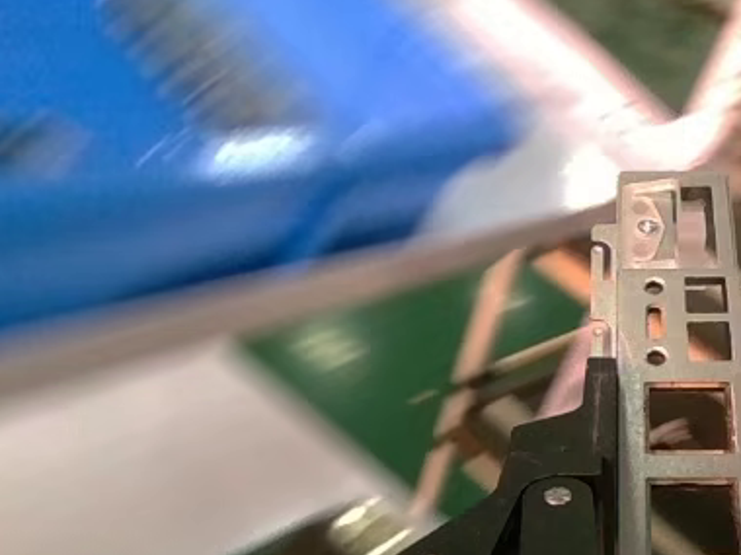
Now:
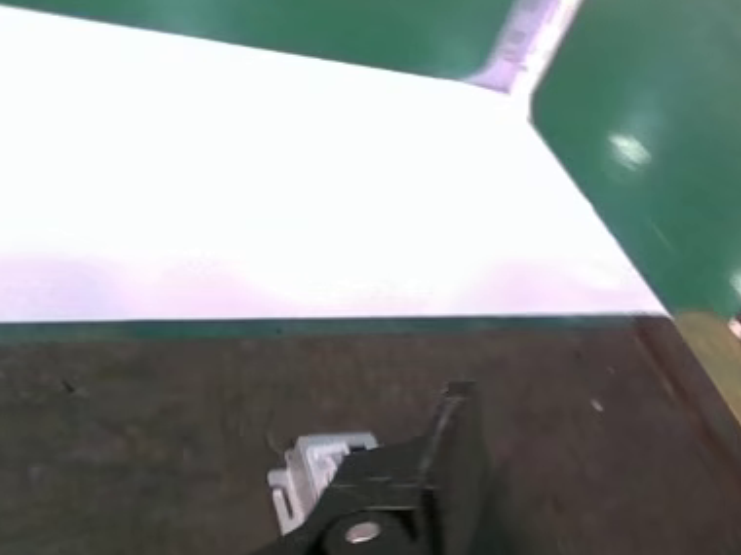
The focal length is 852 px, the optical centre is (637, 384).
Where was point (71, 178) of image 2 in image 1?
out of view
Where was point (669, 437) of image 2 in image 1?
out of view
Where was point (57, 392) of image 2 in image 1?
out of view
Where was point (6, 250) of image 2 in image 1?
out of view
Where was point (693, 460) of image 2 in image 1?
out of view
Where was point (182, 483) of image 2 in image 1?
out of view
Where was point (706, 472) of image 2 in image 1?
out of view
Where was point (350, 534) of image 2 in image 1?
on the gripper
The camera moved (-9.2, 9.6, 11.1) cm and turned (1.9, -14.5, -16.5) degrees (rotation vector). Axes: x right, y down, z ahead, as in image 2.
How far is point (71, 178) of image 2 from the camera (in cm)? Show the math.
In image 1: out of view, so can't triangulate
Depth ≈ 45.4 cm
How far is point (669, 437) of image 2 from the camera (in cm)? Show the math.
In image 1: out of view, so can't triangulate
Depth ≈ 39.0 cm
